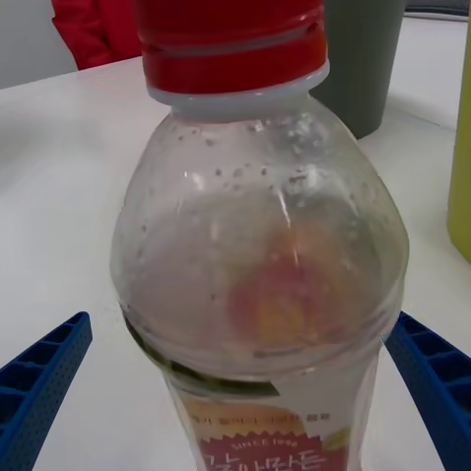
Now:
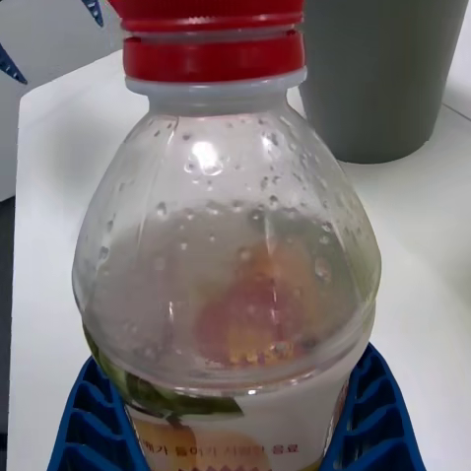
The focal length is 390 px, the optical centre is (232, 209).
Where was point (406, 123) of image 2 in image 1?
[356, 97]
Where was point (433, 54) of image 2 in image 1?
[380, 18]
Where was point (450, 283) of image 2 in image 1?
[418, 232]
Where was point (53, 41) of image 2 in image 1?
out of view
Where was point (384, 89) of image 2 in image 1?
[335, 49]
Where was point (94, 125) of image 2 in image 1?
[22, 125]
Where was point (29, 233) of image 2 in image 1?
out of view
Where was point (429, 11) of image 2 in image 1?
out of view
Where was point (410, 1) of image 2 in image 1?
out of view
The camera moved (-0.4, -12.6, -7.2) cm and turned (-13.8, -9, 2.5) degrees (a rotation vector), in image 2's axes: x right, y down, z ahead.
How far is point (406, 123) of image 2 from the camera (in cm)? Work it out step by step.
Match in image 1: (356, 97)
Lens distortion: small
Corrected for the turn = (356, 97) rotated by (13.8, 9, -2.5) degrees = (439, -36)
Shift in y = -36 - 123 = -159 px
Pixels from centre = -36 - 209 = -245 px
Depth = (focal length * move down - pixels from centre * move ahead) / shift = (390 * (-12.6) - (-245) * (-7.2)) / (-159) = (-4914 - 1764) / (-159) = -6678 / (-159) = 42.0 cm
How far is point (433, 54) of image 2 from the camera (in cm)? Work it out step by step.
Match in image 1: (380, 18)
Lens distortion: small
Corrected for the turn = (380, 18) rotated by (13.8, 9, -2.5) degrees = (478, -152)
Shift in y = -152 - 54 = -206 px
Pixels from centre = -152 - 209 = -361 px
Depth = (focal length * move down - pixels from centre * move ahead) / shift = (390 * (-12.6) - (-361) * (-7.2)) / (-206) = (-4914 - 2599.2) / (-206) = -7513.2 / (-206) = 36.5 cm
